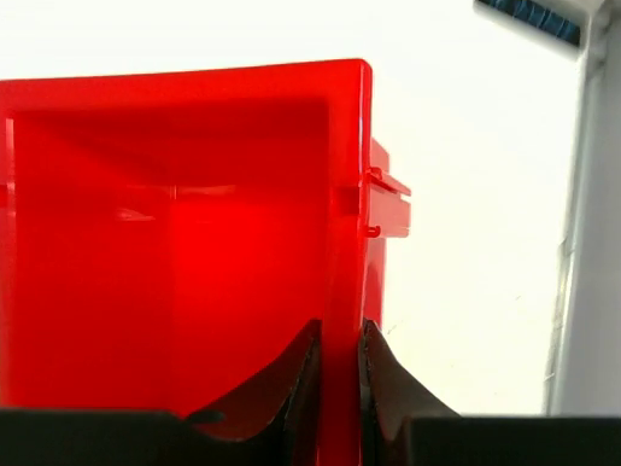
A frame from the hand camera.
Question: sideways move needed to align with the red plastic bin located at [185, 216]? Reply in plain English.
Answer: Best guess: 0.069 metres left.

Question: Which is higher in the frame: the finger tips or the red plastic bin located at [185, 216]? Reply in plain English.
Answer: The red plastic bin located at [185, 216] is higher in the frame.

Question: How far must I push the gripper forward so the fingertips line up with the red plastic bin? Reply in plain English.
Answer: 0.063 metres more.

